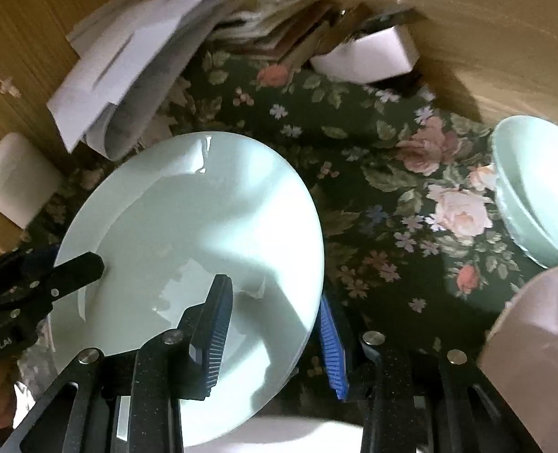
Report the depth value at the tablecloth at (392, 196). No need to be exact.
0.20 m

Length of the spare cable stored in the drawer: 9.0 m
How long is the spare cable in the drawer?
9.0 m

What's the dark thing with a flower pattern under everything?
a floral tablecloth

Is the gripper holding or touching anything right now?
It looks to be at the pale round dish, with a black finger over its face, but a firm grip isn't clear.

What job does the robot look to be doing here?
It seems to be handling dishes, perhaps picking one up or setting it down.

What depth does the camera see the point at (446, 84) at? No need to be exact.
0.20 m

How much is the distance from the small white box at (369, 54) to the plate at (195, 260)? No need to be exact.
0.17 m

what is distance of the plate at (195, 260) to the camera
No need to be exact.
0.14 m

